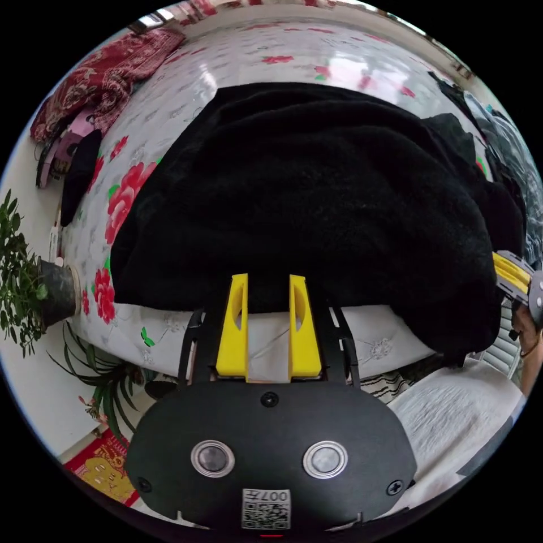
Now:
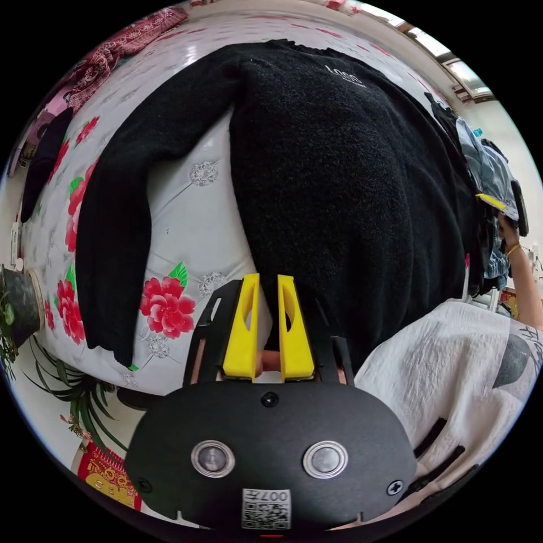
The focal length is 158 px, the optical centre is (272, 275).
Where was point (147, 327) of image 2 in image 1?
hidden
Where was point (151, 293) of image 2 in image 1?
hidden
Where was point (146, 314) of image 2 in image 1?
hidden
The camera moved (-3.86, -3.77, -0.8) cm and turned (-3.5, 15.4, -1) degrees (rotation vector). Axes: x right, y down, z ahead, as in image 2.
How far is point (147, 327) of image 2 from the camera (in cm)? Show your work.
In image 1: hidden, so can't triangulate
Depth by eye ≈ 14.4 cm
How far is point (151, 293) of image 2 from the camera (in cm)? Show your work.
In image 1: hidden, so can't triangulate
Depth by eye ≈ 14.4 cm
